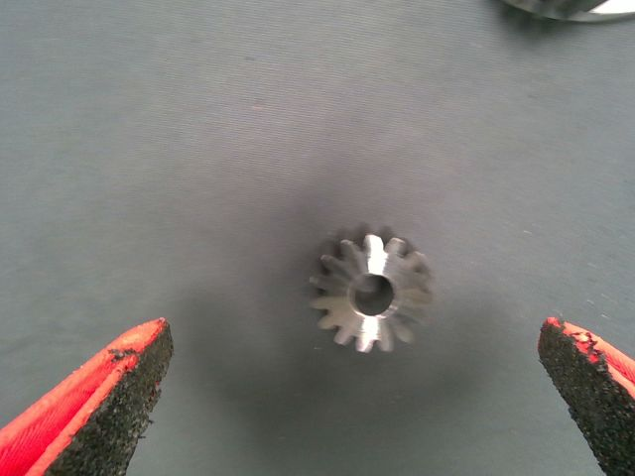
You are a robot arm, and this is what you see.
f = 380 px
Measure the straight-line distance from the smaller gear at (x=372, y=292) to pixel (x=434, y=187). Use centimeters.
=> Around 4.5 centimeters.
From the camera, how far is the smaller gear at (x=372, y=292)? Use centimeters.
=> Around 13.3 centimeters.
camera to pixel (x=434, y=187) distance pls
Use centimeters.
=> Around 14.1 centimeters.
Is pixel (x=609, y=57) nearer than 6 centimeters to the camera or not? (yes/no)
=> No.
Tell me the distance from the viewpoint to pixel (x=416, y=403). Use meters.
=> Around 0.161 meters.
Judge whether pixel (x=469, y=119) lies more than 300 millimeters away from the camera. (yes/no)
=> No.
